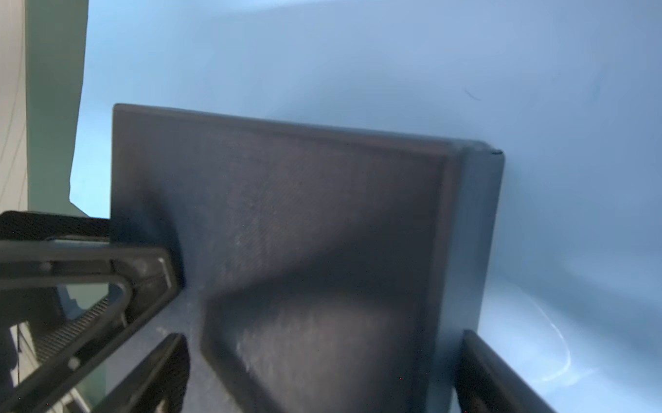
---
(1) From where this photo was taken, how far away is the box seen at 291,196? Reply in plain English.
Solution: I'd estimate 8.3 cm.
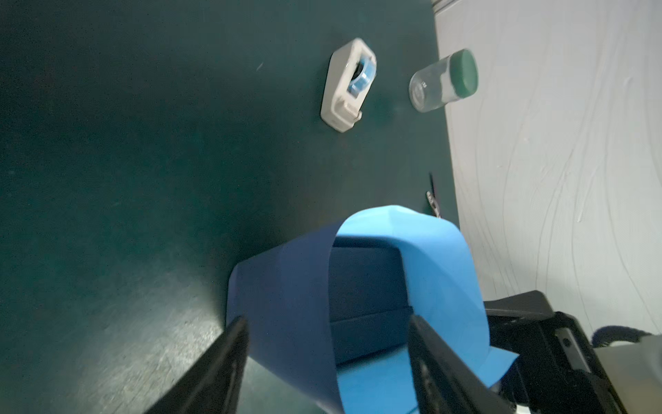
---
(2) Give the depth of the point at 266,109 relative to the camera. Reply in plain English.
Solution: About 29.7 cm.
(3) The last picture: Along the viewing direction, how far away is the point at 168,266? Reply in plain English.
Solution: Depth: 22.4 cm.
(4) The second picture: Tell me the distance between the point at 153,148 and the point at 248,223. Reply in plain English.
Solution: Around 11.5 cm.
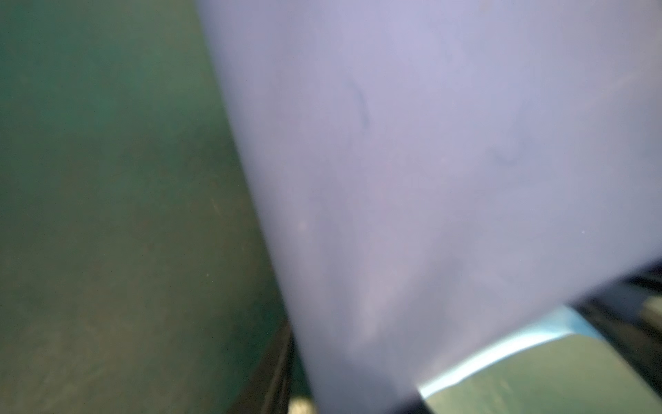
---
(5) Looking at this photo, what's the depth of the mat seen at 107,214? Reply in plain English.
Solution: Estimated at 10.4 cm.
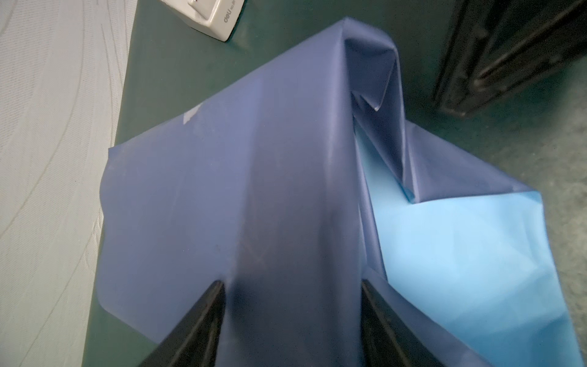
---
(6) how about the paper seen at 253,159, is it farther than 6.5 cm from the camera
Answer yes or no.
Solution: Yes.
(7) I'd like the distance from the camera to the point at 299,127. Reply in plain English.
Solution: 8.0 cm.
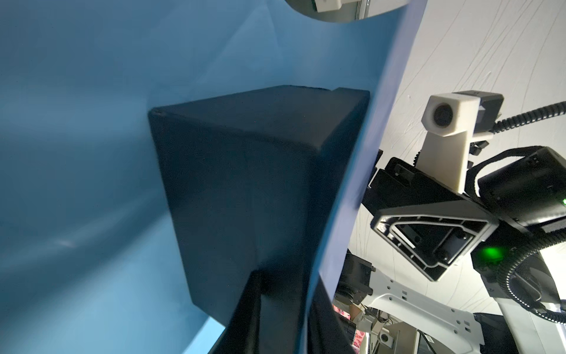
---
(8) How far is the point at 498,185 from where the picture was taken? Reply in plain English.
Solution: The point at 498,185 sits about 20.8 cm away.
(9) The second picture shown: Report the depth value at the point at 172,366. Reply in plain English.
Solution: I'd say 22.2 cm.
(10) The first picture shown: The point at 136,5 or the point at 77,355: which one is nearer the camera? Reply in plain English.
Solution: The closer one is the point at 77,355.
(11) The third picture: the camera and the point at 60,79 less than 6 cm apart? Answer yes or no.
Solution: No.
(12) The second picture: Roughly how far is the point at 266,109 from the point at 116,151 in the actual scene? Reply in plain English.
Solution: The distance is about 15.8 cm.
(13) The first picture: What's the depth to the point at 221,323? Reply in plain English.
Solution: Roughly 10.2 cm from the viewpoint.
